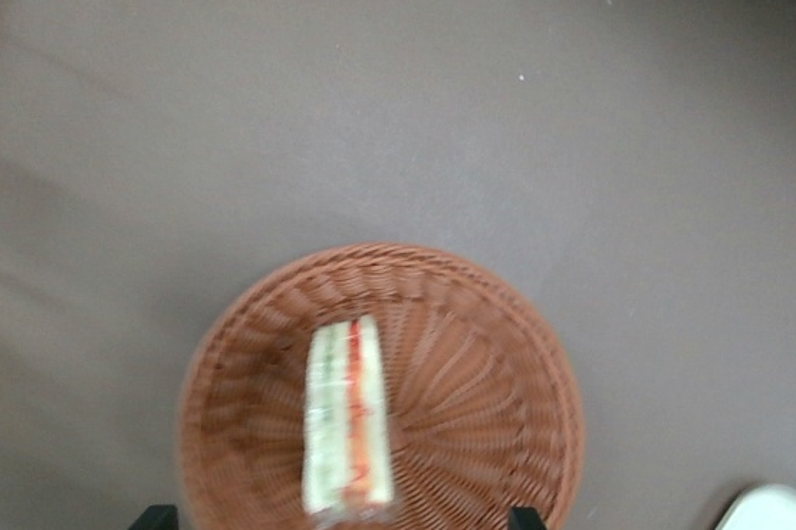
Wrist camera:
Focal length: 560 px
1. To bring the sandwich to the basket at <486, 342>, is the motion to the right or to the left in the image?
Right
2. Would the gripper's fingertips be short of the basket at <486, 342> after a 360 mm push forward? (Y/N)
N
